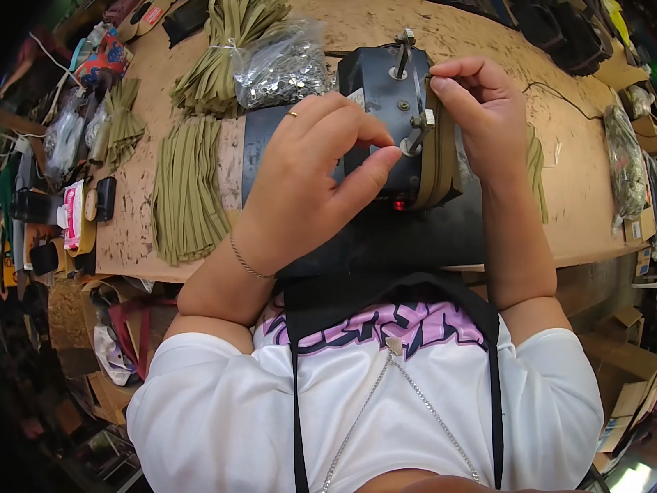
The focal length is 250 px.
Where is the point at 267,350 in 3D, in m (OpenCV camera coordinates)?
(-0.054, 0.091, 0.205)

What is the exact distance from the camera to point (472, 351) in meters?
0.20

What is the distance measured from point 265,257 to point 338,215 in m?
0.06

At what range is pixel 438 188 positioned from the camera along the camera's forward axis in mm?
222

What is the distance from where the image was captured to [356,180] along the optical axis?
6.35 inches

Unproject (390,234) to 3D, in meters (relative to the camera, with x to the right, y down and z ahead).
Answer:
(0.093, -0.019, 0.374)

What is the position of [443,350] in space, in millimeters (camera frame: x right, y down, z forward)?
(101, 94, 194)

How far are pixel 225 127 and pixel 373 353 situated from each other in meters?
0.46

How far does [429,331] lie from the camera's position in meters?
0.22

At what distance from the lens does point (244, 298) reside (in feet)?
0.76

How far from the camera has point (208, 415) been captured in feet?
0.43

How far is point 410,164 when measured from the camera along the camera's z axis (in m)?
0.23

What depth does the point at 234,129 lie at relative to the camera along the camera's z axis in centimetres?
41.8

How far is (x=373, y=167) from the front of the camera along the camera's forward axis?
159 millimetres
